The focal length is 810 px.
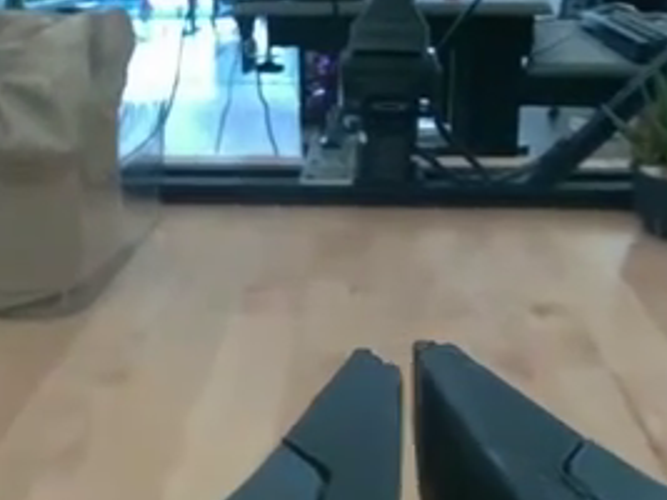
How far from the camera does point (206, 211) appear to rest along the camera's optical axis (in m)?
0.751

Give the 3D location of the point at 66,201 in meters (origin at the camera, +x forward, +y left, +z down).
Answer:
(0.541, 0.180, -0.033)

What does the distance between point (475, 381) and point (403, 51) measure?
660 millimetres

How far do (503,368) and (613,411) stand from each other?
0.068 meters

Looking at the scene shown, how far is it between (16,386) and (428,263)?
0.314 meters

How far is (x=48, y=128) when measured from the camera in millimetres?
518

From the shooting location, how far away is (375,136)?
76.2cm

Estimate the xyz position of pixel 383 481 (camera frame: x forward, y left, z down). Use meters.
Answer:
(0.069, -0.004, 0.020)

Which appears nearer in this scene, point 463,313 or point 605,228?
point 463,313

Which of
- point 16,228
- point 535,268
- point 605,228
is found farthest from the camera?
point 605,228

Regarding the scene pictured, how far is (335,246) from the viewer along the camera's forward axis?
66.7 cm

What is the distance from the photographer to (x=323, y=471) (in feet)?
0.230

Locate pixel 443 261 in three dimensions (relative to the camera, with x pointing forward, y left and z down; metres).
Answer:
(0.638, -0.086, 0.008)

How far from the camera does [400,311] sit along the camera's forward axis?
0.552 m

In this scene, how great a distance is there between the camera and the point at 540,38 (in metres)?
1.333

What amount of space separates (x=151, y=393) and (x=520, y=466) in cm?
40.9

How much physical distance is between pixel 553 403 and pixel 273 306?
0.204 metres

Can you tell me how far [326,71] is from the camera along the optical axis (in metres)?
1.247

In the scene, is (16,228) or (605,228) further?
(605,228)

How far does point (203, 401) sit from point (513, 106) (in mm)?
831

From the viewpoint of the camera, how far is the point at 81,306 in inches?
22.07

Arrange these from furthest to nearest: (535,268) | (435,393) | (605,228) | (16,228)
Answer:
(605,228) > (535,268) > (16,228) > (435,393)
